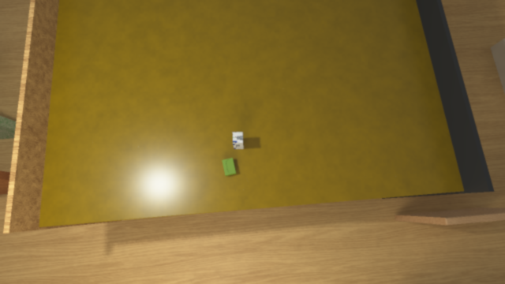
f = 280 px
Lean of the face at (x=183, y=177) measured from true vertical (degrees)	90
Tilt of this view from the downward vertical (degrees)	13
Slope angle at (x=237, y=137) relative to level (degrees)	0
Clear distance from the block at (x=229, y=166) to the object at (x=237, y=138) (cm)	4.3
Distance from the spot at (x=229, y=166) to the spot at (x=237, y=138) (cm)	13.9
